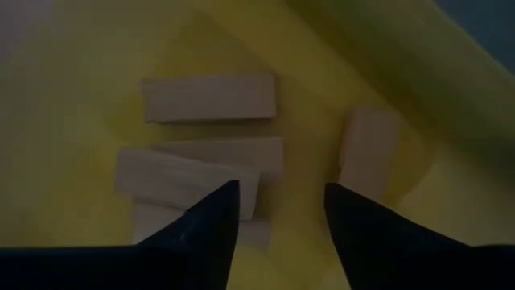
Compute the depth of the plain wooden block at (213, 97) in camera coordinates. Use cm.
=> ~14.4 cm
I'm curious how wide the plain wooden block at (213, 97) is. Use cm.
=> ~2.4 cm
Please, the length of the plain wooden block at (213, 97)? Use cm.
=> ~7.3 cm
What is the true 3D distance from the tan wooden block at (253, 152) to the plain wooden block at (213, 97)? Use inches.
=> ~1.5 in
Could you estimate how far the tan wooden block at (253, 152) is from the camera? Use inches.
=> ~5.5 in
